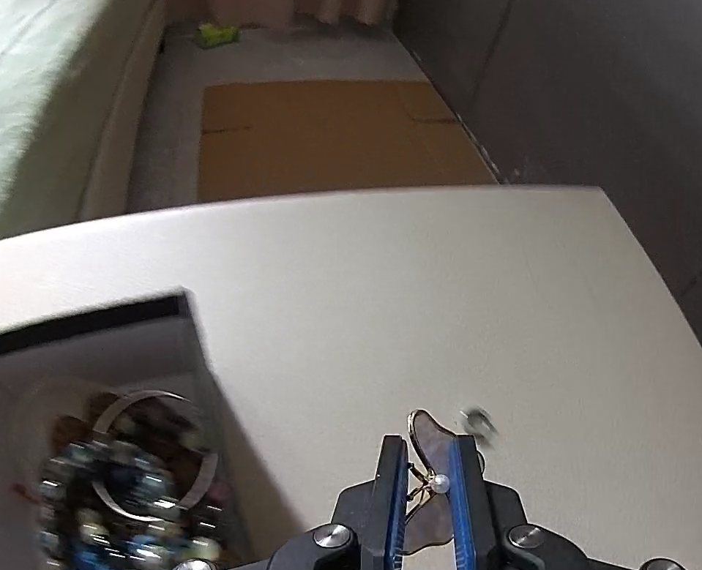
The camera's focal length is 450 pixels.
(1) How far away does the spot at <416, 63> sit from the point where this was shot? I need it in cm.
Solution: 137.5 centimeters
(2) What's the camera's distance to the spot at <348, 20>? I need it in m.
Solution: 1.560 meters
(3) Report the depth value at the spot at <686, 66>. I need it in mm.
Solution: 478 millimeters
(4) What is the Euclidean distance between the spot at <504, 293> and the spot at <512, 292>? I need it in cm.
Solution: 0.5 centimeters
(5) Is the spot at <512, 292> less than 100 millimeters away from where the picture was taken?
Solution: no
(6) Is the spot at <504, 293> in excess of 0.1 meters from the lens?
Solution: yes
